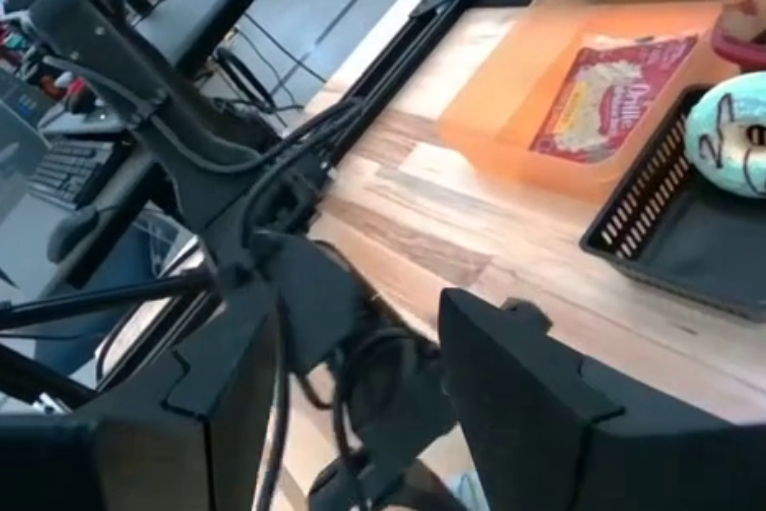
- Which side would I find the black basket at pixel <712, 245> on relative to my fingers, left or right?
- Right, no doubt.
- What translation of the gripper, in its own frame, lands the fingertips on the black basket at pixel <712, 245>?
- It's 26.9 centimetres right, 9.1 centimetres down and 24.3 centimetres forward.
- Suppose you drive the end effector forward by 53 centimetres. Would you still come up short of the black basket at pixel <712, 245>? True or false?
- False.
